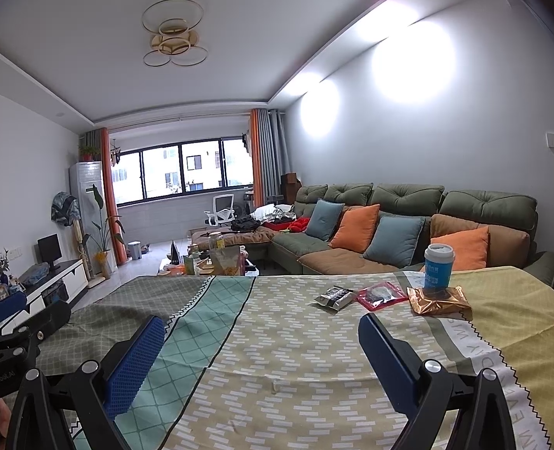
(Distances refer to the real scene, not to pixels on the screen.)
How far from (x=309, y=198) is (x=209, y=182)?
2.609 meters

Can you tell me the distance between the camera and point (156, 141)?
4.104 meters

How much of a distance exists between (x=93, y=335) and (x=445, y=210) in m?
1.637

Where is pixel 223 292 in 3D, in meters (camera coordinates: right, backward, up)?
(-0.091, -0.390, -0.114)

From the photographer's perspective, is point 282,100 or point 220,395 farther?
point 282,100

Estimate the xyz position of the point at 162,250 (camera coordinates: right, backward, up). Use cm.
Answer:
(-195.5, -373.6, -40.7)

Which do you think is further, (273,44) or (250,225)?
(250,225)

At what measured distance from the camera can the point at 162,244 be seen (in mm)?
4111

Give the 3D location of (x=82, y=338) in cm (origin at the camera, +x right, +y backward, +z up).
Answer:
(-27.6, -22.6, -15.5)

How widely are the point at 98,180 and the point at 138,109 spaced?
3.896ft

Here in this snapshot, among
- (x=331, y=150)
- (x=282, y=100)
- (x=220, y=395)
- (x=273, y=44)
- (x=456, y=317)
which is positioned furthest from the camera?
(x=282, y=100)

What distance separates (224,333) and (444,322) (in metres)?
0.296

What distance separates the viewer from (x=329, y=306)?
0.327 m

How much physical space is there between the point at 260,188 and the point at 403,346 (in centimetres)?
372.8

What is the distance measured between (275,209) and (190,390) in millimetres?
2910

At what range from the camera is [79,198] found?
2.356 m

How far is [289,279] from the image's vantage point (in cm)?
42.4

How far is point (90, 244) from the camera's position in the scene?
8.075 feet

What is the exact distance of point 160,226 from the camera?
13.926ft

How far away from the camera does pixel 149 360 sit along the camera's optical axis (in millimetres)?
80

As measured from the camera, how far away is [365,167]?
2.201 metres

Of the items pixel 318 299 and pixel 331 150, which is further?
pixel 331 150

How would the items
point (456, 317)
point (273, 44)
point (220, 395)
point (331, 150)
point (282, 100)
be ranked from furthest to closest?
point (282, 100), point (331, 150), point (273, 44), point (456, 317), point (220, 395)
